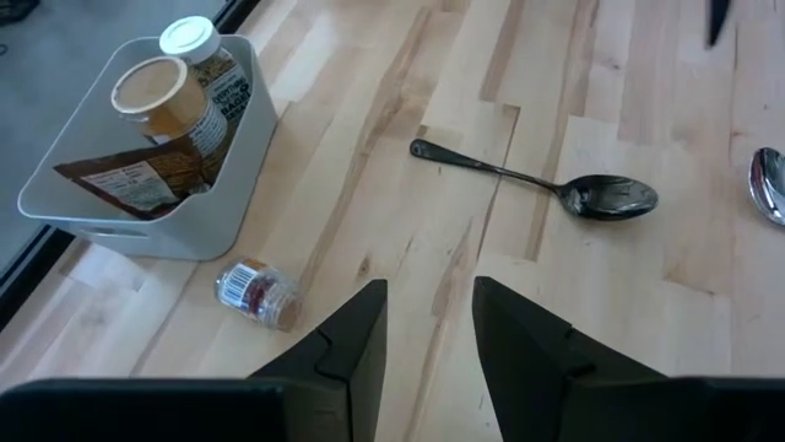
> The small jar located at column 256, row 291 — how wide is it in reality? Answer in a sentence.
To fit around the small jar located at column 256, row 291, the fingers should spread 37 millimeters.
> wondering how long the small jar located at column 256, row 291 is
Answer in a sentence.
In the real world, the longest dimension of the small jar located at column 256, row 291 is about 62 millimeters.
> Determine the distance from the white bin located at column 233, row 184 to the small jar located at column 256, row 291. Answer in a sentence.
The straight-line distance between the white bin located at column 233, row 184 and the small jar located at column 256, row 291 is 104 millimeters.
